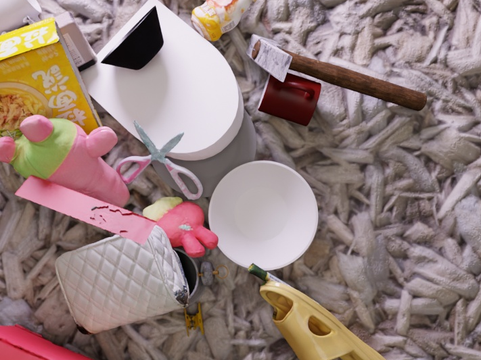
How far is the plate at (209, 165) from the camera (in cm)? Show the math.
Opposite edges: (162, 180), (254, 126)
Actual span parallel to the image plane: about 17.6 cm
Span in pixels = sqrt((254 - 162)^2 + (180 - 126)^2) = 107 px
Focal length: about 620 px
Depth = focal length * actual span / span in pixels = 620 * 17.6 / 107 = 102.0 cm
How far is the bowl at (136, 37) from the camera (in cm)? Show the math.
Opposite edges: (156, 6), (100, 62)
Actual span parallel to the image plane: about 12.4 cm
Span in pixels = sqrt((156 - 100)^2 + (62 - 6)^2) = 79 px
Depth = focal length * actual span / span in pixels = 620 * 12.4 / 79 = 97.3 cm
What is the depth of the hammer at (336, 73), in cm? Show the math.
Opposite edges: (248, 50), (422, 110)
Actual span parallel to the image plane: about 28.1 cm
Span in pixels = sqrt((422 - 248)^2 + (110 - 50)^2) = 184 px
Depth = focal length * actual span / span in pixels = 620 * 28.1 / 184 = 94.7 cm
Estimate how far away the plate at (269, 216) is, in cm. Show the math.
Opposite edges: (208, 215), (318, 215)
Actual span parallel to the image plane: about 17.9 cm
Span in pixels = 318 - 208 = 110 px
Depth = focal length * actual span / span in pixels = 620 * 17.9 / 110 = 100.9 cm
